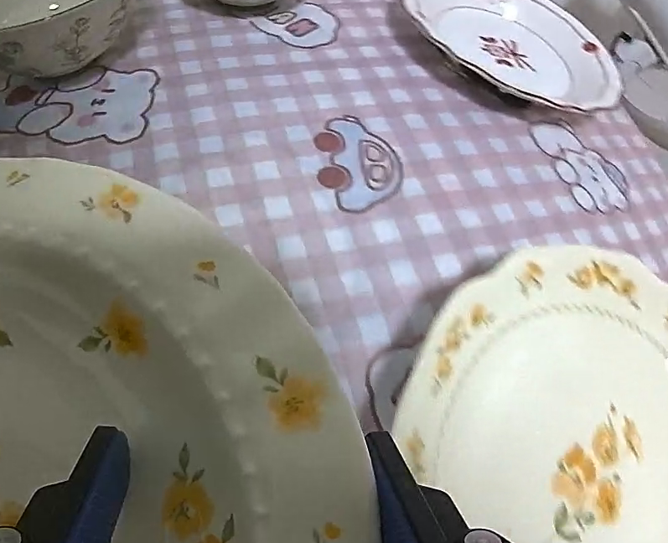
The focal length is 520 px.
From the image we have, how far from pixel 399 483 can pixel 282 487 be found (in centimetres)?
2.3

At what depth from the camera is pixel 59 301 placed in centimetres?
11.5

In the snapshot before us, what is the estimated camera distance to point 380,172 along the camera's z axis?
0.891 ft

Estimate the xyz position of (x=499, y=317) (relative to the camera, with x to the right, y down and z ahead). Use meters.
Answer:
(0.069, 0.018, 0.208)

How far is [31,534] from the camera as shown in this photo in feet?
0.213

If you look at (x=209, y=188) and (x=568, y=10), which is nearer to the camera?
(x=209, y=188)

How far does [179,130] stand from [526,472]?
24.1 cm

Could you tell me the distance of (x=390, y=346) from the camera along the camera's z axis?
0.726 ft

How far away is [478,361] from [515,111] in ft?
0.654

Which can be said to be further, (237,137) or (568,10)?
(568,10)

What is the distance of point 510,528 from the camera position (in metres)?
0.184

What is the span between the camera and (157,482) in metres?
0.106

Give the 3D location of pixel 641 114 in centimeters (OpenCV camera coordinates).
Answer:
(42.1, -21.3, 58.3)

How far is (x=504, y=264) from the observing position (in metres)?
0.209

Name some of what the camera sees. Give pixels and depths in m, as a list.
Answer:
- pink checked cloth [261,154]: 0.265 m

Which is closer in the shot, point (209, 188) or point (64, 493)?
point (64, 493)

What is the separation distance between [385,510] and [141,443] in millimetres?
59

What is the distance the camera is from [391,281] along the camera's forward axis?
0.780 ft
